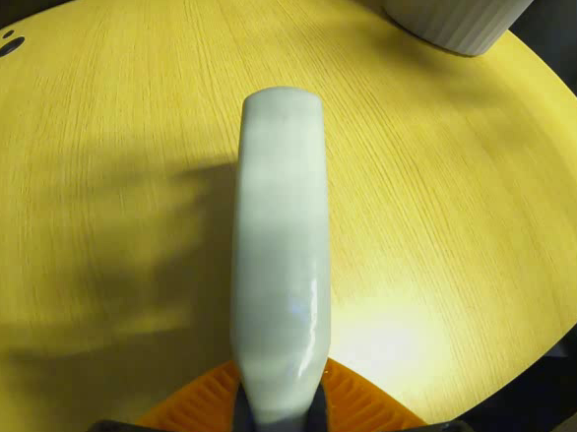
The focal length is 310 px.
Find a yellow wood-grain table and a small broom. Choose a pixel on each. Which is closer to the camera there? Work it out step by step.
Yellow wood-grain table: pixel (91, 182), depth: about 19.9 cm
Small broom: pixel (281, 240), depth: about 10.8 cm
Depths: 10.8 < 19.9
Answer: small broom
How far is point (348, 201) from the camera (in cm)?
22.0
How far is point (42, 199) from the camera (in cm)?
18.9
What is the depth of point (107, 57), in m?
0.230
